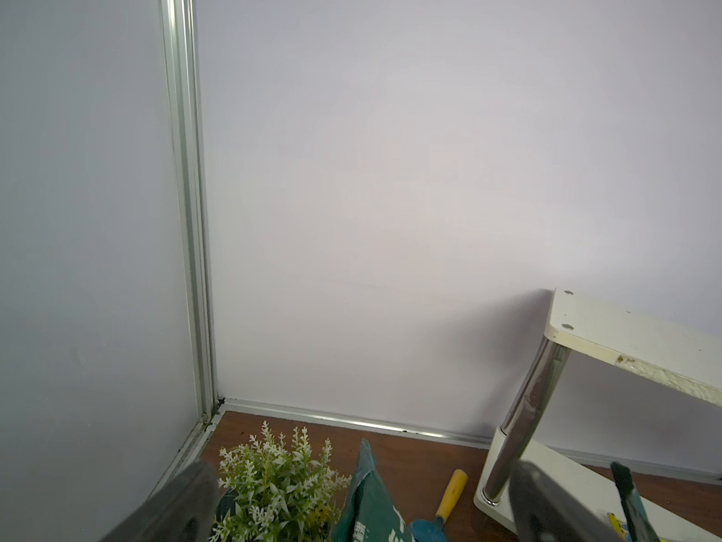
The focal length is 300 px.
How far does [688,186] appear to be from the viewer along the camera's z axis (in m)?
0.45

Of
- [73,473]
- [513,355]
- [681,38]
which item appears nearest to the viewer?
[73,473]

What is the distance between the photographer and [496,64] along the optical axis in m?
0.42

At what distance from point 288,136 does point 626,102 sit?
0.47 metres

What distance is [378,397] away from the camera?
606 mm

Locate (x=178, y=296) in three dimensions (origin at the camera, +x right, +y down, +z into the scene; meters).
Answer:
(-0.303, 0.041, 0.500)

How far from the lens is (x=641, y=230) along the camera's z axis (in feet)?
1.54

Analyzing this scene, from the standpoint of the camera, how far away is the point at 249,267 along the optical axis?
1.755ft

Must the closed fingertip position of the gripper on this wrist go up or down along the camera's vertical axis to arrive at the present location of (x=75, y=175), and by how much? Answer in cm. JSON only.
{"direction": "up", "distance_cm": 14.4}

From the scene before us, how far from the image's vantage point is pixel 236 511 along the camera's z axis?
0.28 metres

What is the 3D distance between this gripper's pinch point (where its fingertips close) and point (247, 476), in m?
0.28

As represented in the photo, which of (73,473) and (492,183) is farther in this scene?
(492,183)

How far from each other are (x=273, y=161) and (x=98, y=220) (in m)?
0.23

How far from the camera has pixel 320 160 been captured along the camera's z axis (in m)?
0.47

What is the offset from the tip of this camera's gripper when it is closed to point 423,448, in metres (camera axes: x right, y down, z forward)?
(0.123, 0.269, 0.486)

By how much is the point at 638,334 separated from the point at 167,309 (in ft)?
2.14

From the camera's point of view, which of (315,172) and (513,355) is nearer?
(315,172)

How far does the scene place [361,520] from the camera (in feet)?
0.67

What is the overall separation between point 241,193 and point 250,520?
41.1cm

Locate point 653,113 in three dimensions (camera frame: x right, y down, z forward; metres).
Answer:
(0.394, -0.198, 0.424)

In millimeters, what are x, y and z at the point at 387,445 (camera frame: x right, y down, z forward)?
(52, 315, 573)

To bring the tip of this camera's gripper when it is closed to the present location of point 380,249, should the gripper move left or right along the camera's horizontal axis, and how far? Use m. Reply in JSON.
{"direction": "right", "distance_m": 0.033}

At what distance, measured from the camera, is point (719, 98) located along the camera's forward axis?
41.6 centimetres

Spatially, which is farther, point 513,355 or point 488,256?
point 513,355

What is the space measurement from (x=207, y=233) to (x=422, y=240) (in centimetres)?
36.1

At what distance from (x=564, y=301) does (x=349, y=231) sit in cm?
33.1

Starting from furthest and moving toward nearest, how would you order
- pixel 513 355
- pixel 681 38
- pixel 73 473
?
1. pixel 513 355
2. pixel 681 38
3. pixel 73 473
